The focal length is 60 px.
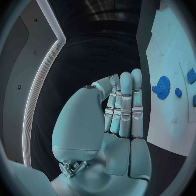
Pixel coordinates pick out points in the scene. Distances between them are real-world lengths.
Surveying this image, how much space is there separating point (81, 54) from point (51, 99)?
0.794 m

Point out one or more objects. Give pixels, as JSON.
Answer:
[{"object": "gear", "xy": [162, 86]}]

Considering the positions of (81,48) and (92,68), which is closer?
(92,68)

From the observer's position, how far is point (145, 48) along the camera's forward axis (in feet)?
0.830

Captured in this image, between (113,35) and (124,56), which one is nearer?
(124,56)

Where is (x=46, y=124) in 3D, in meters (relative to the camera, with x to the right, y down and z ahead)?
(-0.819, 0.342, 0.707)

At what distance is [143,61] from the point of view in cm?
28.5

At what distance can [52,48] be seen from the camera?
39.61 inches

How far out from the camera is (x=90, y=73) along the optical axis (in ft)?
2.488

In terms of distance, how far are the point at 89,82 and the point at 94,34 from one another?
40.37 inches

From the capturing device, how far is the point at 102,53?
81.6cm

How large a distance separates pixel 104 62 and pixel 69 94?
1.945 ft

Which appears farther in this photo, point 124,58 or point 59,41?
point 59,41

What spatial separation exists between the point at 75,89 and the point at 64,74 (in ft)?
1.187

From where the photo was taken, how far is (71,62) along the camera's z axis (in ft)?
2.961

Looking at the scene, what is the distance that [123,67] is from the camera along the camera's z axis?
691 millimetres

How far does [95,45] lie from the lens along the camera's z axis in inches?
35.63

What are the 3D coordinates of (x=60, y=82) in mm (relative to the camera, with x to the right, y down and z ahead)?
(-597, -201, 838)
